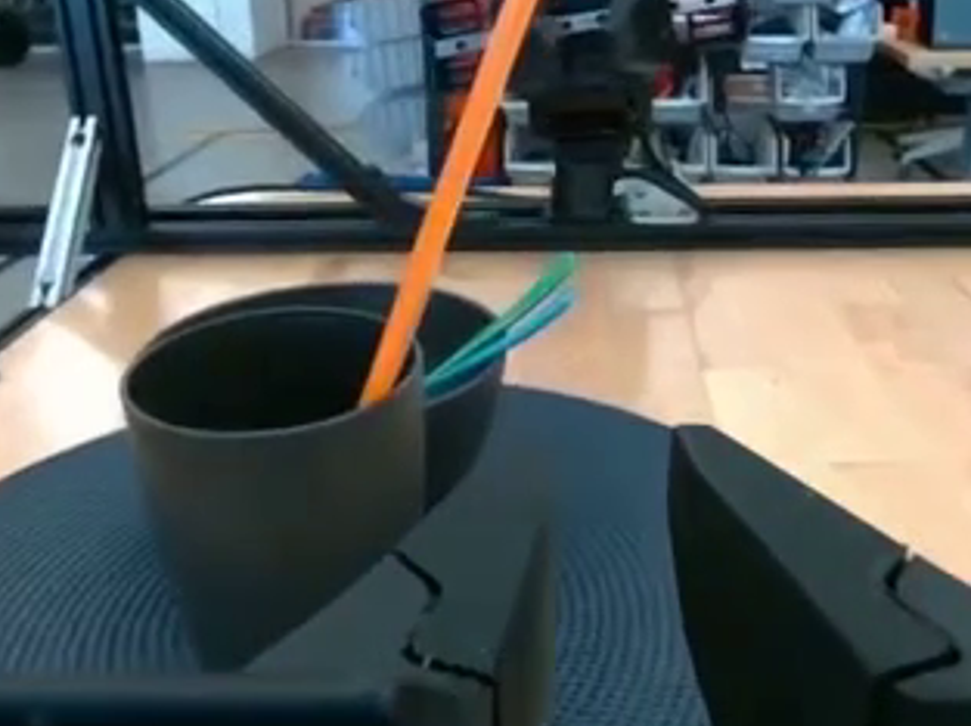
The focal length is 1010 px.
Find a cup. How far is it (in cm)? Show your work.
Pixel: (280, 473)
Opposite edges: (149, 510), (424, 446)
Span in the image = √((424 - 149)² + (510 - 446)²) = 282 px
Real span ≈ 6.9 cm
Distance from the camera = focal length · real span / span in the image = 1010 · 6.9 / 282 = 24.7 cm
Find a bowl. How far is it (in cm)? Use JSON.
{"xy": [460, 411], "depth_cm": 36.8}
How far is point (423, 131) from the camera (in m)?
2.862
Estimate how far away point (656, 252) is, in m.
0.746
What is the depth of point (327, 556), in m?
0.245
